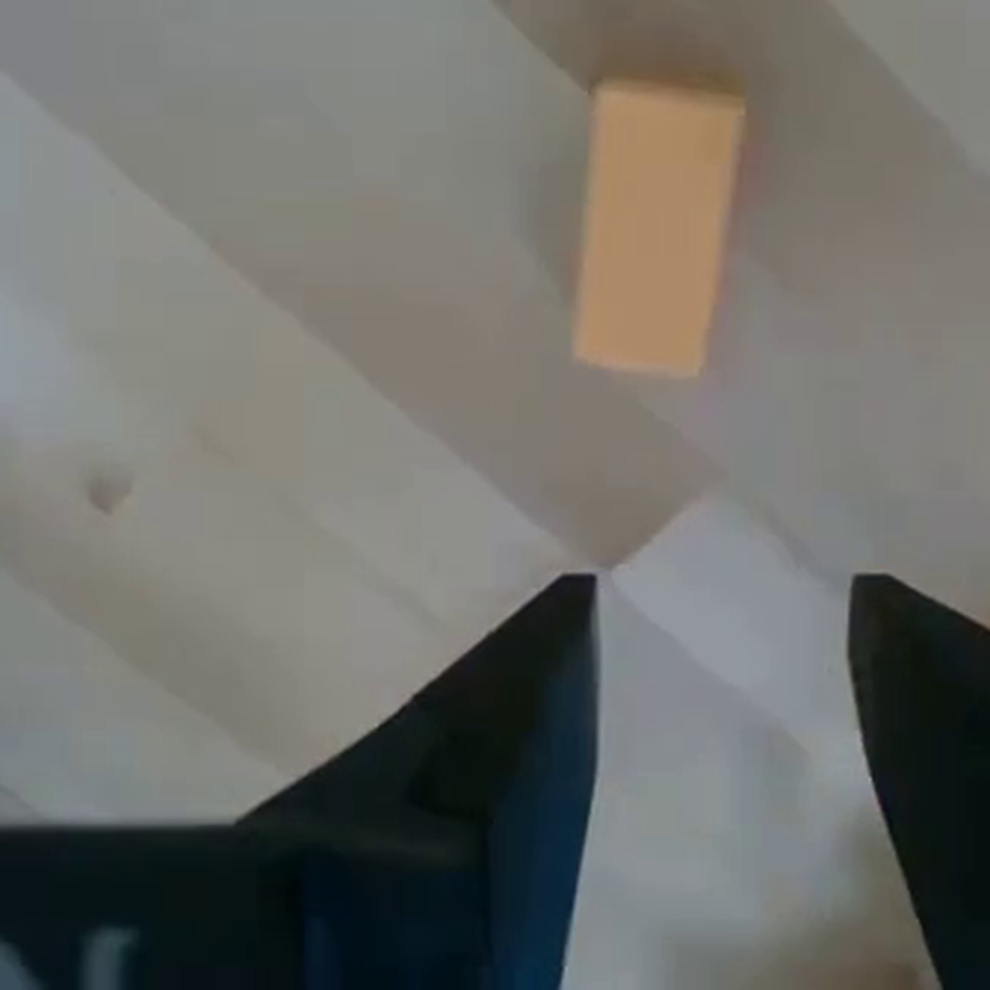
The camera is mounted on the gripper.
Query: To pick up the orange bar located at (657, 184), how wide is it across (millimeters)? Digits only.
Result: 31
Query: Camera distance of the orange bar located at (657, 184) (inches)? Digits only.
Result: 7.9
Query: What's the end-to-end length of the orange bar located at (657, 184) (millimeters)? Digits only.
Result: 62
